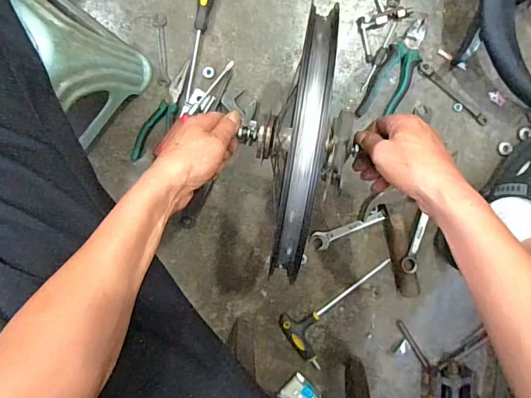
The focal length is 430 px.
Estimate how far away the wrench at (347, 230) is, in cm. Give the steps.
Edges: (310, 244), (385, 218)
Physical size across the line of sight ≈ 12.9 cm
Apparent size = √((385 − 310)² + (244 − 218)²) = 79 px
Depth = focal length × physical size ÷ apparent size = 430 × 12.9 ÷ 79 = 70.2 cm
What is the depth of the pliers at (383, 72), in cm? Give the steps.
Edges: (425, 18), (382, 113)
Physical size across the line of sight ≈ 16.9 cm
Apparent size = √((425 − 382)² + (113 − 18)²) = 104 px
Depth = focal length × physical size ÷ apparent size = 430 × 16.9 ÷ 104 = 69.9 cm
